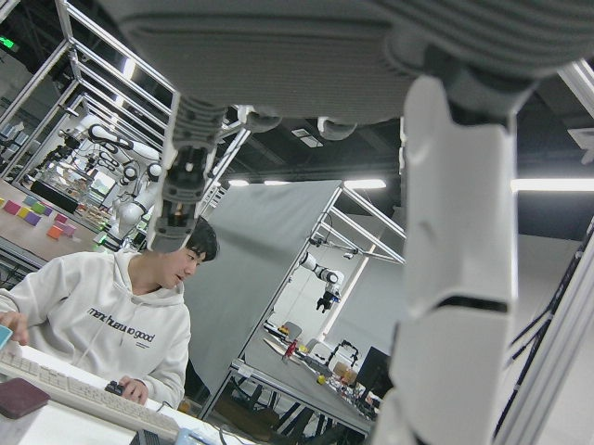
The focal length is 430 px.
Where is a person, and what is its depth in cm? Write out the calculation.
Pixel: (110, 315)
Endpoints: (25, 278), (189, 316)
Size in pixels = √((189 − 25)² + (316 − 278)²) = 168 px
Actual size ≈ 52.0 cm
Distance from the camera = focal length × actual size ÷ size in pixels = 430 × 52.0 ÷ 168 = 133.1 cm
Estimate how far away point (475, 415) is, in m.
0.084
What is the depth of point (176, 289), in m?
1.506
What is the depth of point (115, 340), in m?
1.329
